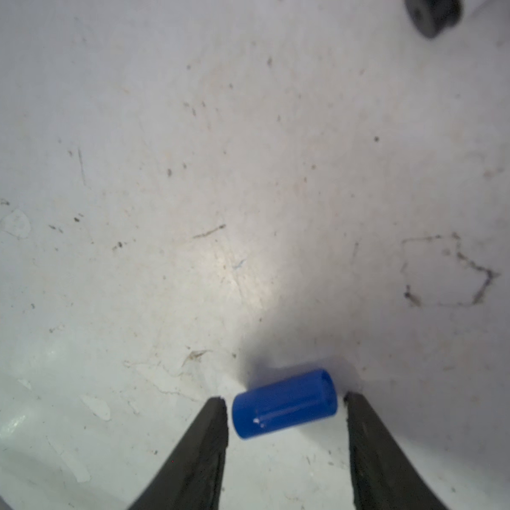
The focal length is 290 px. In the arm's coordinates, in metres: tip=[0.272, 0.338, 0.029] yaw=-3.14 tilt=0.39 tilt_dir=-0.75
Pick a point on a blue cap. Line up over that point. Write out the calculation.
Blue cap: pixel (284, 404)
Where the gripper would land: (279, 410)
Gap right in the picture ≈ 0.002 m
Gap up in the picture ≈ 0.003 m
Picture right, in the arm's axes = (cos(yaw), sin(yaw)) = (cos(-3.14), sin(-3.14)) = (-1.000, -0.002)
Picture up, in the arm's axes = (-sin(yaw), cos(yaw)) = (0.002, -1.000)
Move = gap right × picture right + gap up × picture up = 0.002 × (-1.000, -0.002) + 0.003 × (0.002, -1.000) = (-0.002, -0.003) m
Target = tip + move = (0.272, 0.338) + (-0.002, -0.003) = (0.270, 0.335) m
Distance to move = √((-0.002)² + (-0.003)²) = 0.004 m
Lined up to begin with (within 0.02 m)? 0.004 < 0.02, so yes
